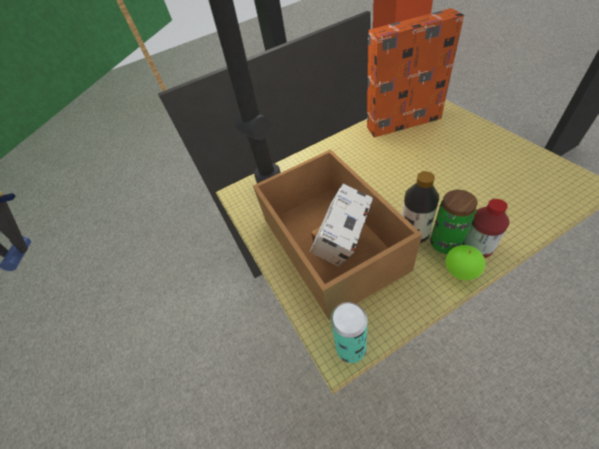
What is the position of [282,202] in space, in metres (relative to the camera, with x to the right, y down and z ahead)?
(-0.041, -0.053, 0.752)

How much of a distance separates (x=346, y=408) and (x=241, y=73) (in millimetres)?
1312

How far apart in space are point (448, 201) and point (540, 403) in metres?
1.20

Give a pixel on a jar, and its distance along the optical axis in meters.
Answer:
(453, 220), 0.560 meters

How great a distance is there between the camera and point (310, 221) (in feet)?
2.46

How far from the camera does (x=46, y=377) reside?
1.60 meters

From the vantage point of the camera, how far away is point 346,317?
45.5 centimetres

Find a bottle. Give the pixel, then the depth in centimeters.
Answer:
[488, 227], 56.2 centimeters

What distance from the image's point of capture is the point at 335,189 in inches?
31.21

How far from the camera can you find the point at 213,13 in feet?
1.82

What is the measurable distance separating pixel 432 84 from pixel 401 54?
5.58 inches

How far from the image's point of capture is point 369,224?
70.3 cm

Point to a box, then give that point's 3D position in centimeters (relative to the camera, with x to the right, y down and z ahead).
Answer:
[411,70], at (28.1, -38.7, 78.9)

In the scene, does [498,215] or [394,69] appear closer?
[498,215]

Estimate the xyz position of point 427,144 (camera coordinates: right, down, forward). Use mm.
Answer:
(352, -221, 865)

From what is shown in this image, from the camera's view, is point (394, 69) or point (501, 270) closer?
point (501, 270)

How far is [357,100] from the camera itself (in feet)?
4.36

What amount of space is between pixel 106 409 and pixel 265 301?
2.857ft

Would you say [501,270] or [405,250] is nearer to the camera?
[405,250]

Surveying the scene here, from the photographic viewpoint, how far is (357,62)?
1.21 meters
